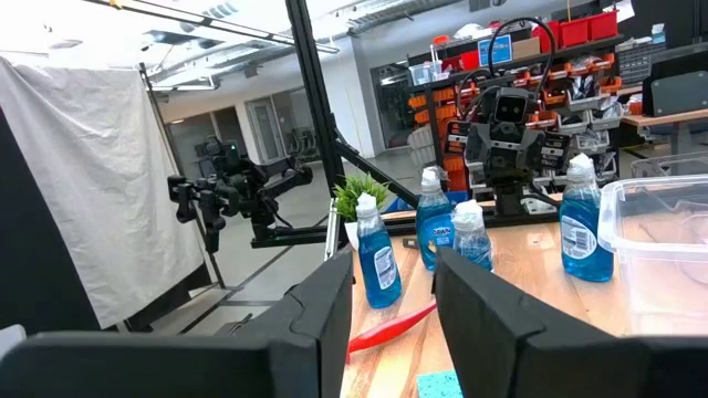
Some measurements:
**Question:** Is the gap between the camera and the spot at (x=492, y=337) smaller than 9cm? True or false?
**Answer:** True

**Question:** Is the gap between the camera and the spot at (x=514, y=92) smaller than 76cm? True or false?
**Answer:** True

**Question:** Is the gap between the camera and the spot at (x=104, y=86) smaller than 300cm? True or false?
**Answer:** True

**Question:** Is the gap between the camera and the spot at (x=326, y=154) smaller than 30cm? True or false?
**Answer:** False

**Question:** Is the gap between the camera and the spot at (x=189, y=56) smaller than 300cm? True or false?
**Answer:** False

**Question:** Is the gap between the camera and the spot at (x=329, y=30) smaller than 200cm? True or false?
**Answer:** False

